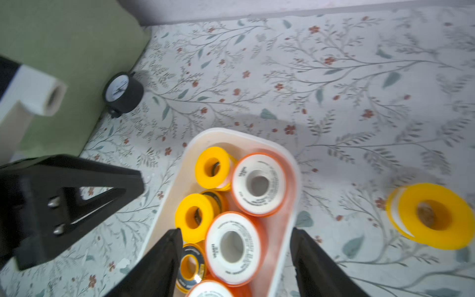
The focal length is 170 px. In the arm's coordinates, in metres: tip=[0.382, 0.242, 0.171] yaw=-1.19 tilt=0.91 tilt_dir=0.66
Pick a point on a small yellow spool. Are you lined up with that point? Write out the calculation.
Small yellow spool: at (215, 163)
Going straight down, the gripper lands at: (272, 229)
Error right in the image ~ -0.079 m
Error up in the image ~ 0.087 m
Image right, in the arm's axes = (cos(yaw), sin(yaw)) = (cos(-1.19), sin(-1.19)) = (0.372, -0.928)
Image up, in the arm's axes = (-sin(yaw), cos(yaw)) = (0.928, 0.372)
Move = error right * image right + error up * image up = -0.079 * (0.372, -0.928) + 0.087 * (0.928, 0.372) = (0.051, 0.106) m
New position = tip + move = (0.382, 0.242) + (0.051, 0.106) = (0.433, 0.348) m
Length of the move = sqrt(0.051**2 + 0.106**2) = 0.118 m
Lined up (within 0.02 m)? 0.118 >= 0.02, so no
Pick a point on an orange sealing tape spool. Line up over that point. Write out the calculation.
Orange sealing tape spool: at (236, 238)
Going straight down, the gripper lands at: (272, 229)
Error right in the image ~ -0.040 m
Error up in the image ~ -0.010 m
Image right, in the arm's axes = (cos(yaw), sin(yaw)) = (cos(-1.19), sin(-1.19)) = (0.372, -0.928)
Image up, in the arm's axes = (-sin(yaw), cos(yaw)) = (0.928, 0.372)
Move = error right * image right + error up * image up = -0.040 * (0.372, -0.928) + (-0.010) * (0.928, 0.372) = (-0.024, 0.033) m
New position = tip + move = (0.382, 0.242) + (-0.024, 0.033) = (0.358, 0.275) m
Length of the move = sqrt((-0.024)**2 + 0.033**2) = 0.041 m
Already lined up (within 0.02 m)? 0.041 >= 0.02, so no
